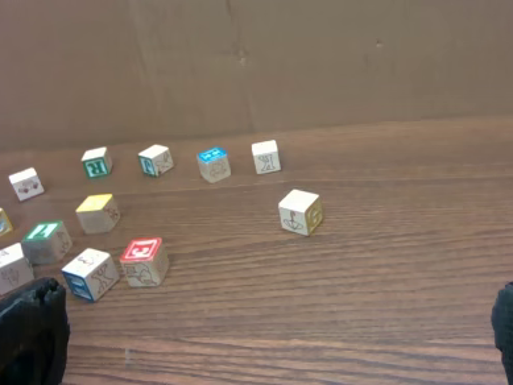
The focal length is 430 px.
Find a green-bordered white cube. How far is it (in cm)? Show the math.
Location: (46, 244)
Edge pixels: (37, 225), (56, 260)
Apparent size = sqrt((56 - 37)^2 + (260 - 225)^2) = 40 px
Actual size: about 4.0 cm
Depth = focal length * actual size / apparent size = 430 * 4.0 / 40 = 43.0 cm
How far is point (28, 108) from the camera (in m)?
0.711
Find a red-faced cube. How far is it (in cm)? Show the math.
Location: (145, 257)
Edge pixels: (142, 238), (146, 286)
Apparent size = sqrt((146 - 142)^2 + (286 - 238)^2) = 48 px
Actual size: about 4.1 cm
Depth = focal length * actual size / apparent size = 430 * 4.1 / 48 = 36.7 cm
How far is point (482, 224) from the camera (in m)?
0.386
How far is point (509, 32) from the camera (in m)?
0.549
